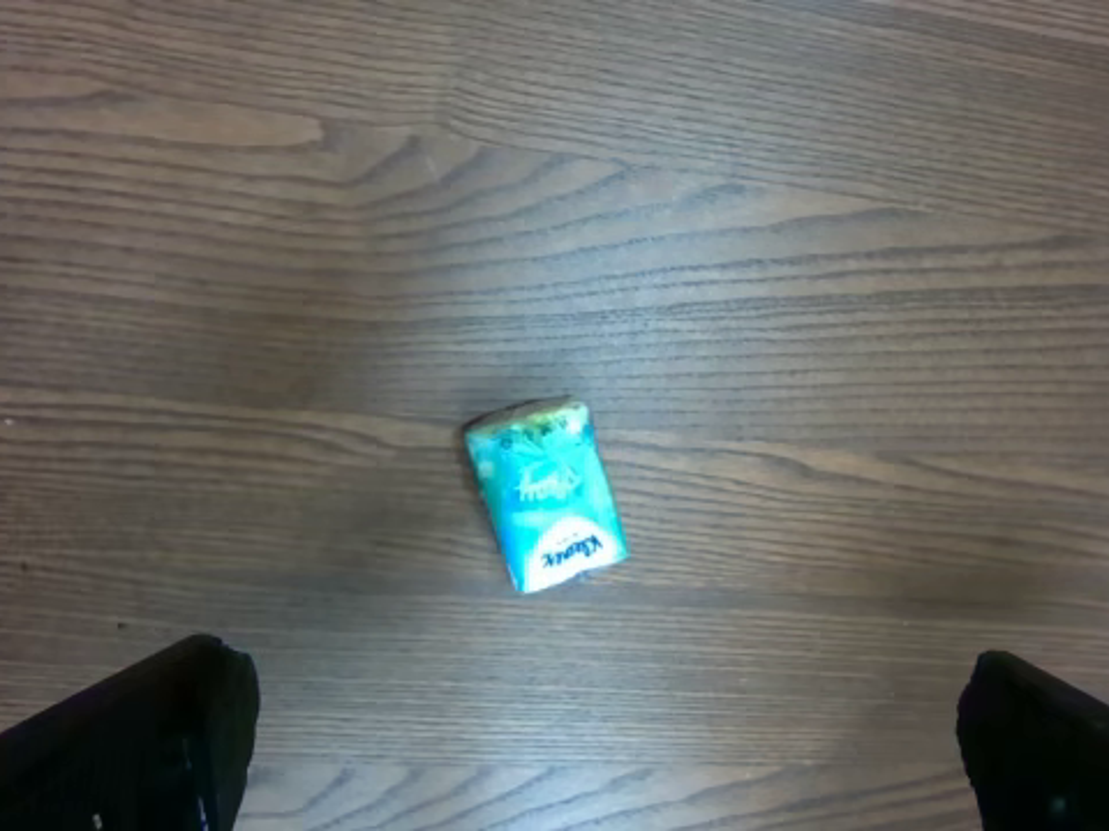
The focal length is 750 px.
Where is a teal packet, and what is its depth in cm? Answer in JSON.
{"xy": [530, 442], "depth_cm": 30.9}
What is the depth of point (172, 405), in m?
0.311
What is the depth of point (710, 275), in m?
0.346
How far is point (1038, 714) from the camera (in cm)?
8.0
